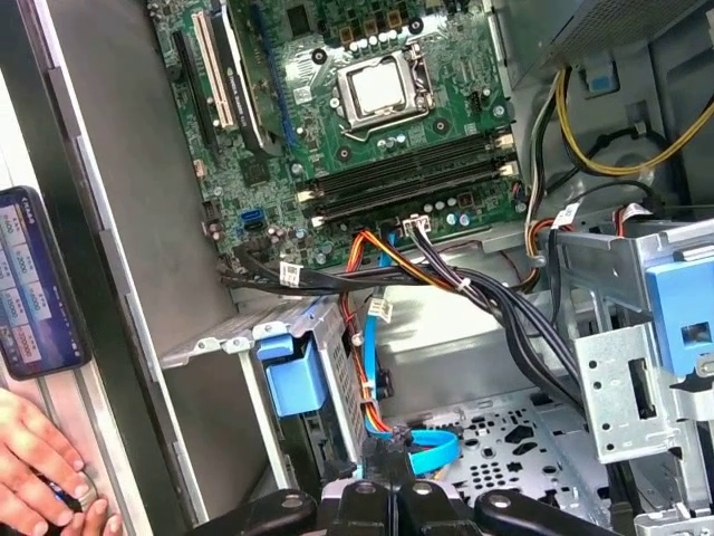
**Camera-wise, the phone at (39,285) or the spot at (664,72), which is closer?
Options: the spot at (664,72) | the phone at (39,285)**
the spot at (664,72)

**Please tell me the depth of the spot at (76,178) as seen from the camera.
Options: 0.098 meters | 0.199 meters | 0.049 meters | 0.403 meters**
0.199 meters

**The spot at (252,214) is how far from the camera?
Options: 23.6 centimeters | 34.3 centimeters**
34.3 centimeters

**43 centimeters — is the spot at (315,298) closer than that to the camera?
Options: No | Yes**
Yes

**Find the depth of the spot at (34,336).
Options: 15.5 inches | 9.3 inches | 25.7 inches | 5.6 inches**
15.5 inches

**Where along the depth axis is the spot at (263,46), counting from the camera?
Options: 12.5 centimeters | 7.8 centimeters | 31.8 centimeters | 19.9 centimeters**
31.8 centimeters

